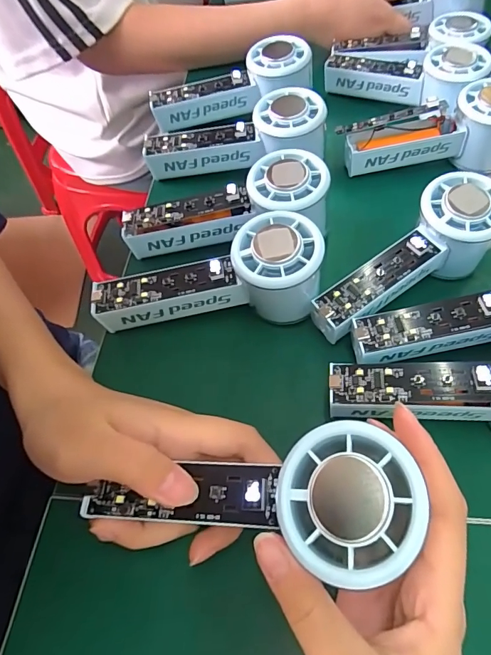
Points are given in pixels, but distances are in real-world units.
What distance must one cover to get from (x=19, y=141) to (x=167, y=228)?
1101 millimetres

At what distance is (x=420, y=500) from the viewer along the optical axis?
15.5 cm

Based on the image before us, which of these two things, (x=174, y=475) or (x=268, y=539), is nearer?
(x=268, y=539)

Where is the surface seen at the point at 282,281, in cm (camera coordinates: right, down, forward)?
(2.3, -2.8, 23.8)

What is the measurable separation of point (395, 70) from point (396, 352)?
0.291 metres

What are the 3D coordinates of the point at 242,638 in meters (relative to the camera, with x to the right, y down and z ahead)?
(0.000, 0.153, 0.220)

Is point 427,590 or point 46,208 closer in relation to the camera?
point 427,590

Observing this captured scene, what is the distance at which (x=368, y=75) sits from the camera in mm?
369

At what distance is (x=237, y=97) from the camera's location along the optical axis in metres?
0.365

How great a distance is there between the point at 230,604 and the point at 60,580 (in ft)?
0.302

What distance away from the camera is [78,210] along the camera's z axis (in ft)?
2.799

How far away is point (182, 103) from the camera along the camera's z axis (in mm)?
365

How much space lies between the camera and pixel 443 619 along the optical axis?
6.36 inches

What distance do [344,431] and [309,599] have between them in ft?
0.197

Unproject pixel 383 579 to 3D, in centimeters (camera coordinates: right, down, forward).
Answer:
(4.9, 8.7, 14.9)

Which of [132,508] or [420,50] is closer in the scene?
[132,508]

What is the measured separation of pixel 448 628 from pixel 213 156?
32.7 cm

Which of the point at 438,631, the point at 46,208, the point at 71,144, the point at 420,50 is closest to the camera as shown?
the point at 438,631

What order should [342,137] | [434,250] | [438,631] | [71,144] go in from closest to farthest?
[438,631] < [434,250] < [342,137] < [71,144]

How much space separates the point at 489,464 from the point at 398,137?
0.261 metres

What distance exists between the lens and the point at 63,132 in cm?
61.5

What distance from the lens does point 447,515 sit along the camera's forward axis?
0.168m

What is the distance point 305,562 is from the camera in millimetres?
158
